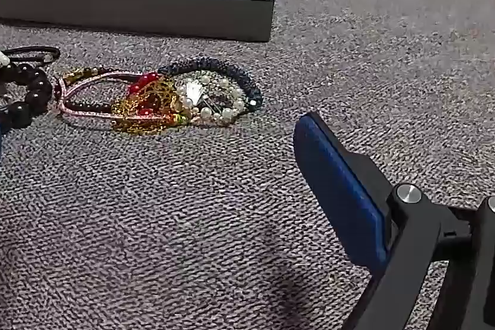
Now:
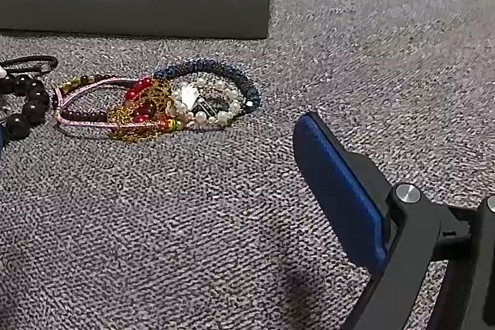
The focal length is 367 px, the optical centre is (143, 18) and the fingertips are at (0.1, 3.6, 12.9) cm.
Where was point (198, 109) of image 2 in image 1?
[203, 105]
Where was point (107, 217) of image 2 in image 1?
[113, 207]
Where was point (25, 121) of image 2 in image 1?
[28, 109]
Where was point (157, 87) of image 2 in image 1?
[162, 82]
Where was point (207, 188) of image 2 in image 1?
[213, 181]
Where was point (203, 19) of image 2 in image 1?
[206, 18]
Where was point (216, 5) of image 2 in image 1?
[219, 5]
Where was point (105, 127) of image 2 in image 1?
[110, 119]
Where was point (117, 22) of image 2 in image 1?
[120, 18]
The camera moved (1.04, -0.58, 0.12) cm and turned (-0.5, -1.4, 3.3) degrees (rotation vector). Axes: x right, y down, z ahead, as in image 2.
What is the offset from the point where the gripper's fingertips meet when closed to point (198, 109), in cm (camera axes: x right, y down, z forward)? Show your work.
Same point in image 1: (203, 105)
Lens distortion: small
With the camera's turn undone = (203, 105) rotated by (0.5, 1.4, -3.3) degrees = (217, 98)
Parallax in x = 217 - 198 = 19 px
Pixels from centre = 217 - 143 = 74 px
Depth = (focal length × move right - pixels from centre × move ahead) / parallax = (367 × 1.04 - 74 × 0.12) / 19 = (381.68 - 8.88) / 19 = 372.8 / 19 = 19.6 cm
Right of the camera ≈ 3.0 cm
Down from the camera ≈ 5.0 cm
From the fingertips = (right, down, depth) - fingertips = (3.0, 5.0, 19.6) - (0.1, 3.6, 12.9) = (2.9, 1.4, 6.7) cm
Between the fingers? no
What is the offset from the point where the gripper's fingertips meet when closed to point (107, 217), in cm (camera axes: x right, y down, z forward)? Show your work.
Same point in image 1: (113, 207)
Lens distortion: large, but it mostly cancels out here
With the camera's turn undone = (113, 207) rotated by (0.5, 1.4, -3.3) degrees = (133, 204)
Parallax in x = 133 - 107 = 26 px
Pixels from centre = 133 - 143 = -10 px
Depth = (focal length × move right - pixels from centre × move ahead) / parallax = (367 × 1.04 - (-10) × 0.12) / 26 = (381.68 - (-1.2)) / 26 = 382.88 / 26 = 14.7 cm
Right of the camera ≈ -1.6 cm
Down from the camera ≈ 8.9 cm
From the fingertips = (right, down, depth) - fingertips = (-1.6, 8.9, 14.7) - (0.1, 3.6, 12.9) = (-1.7, 5.3, 1.8) cm
Between the fingers? no
